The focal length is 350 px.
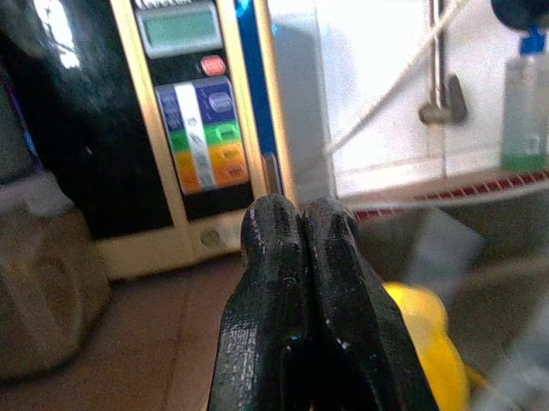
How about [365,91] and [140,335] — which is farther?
[365,91]

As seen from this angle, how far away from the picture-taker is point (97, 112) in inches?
11.62

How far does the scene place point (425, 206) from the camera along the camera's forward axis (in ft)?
1.54

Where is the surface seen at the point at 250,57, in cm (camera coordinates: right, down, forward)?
(-2.4, -13.0, 30.9)

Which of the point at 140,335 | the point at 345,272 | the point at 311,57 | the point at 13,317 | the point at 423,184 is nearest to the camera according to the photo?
the point at 345,272

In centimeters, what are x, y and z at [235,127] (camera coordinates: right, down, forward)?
(-3.9, -7.1, 32.2)

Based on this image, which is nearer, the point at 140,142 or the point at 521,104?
the point at 140,142

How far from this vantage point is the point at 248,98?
318 millimetres

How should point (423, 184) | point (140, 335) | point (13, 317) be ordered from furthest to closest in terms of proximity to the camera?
point (423, 184) > point (140, 335) > point (13, 317)

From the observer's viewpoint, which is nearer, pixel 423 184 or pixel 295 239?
pixel 295 239

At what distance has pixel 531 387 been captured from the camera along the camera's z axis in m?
0.15

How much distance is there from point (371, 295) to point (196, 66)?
0.938 ft

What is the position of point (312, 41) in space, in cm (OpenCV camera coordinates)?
(4.7, -22.0, 46.9)

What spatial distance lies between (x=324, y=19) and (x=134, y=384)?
1.526 ft

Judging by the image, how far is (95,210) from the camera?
317 millimetres

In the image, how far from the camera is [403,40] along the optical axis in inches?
19.14

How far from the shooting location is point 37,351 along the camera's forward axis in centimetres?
24.2

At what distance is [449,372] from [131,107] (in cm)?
29.4

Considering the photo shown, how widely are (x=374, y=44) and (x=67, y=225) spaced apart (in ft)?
1.44

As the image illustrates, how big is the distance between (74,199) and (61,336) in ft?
0.40

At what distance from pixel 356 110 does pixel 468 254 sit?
266 mm

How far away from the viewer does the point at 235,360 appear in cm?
5.5

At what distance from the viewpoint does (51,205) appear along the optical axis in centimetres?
25.9
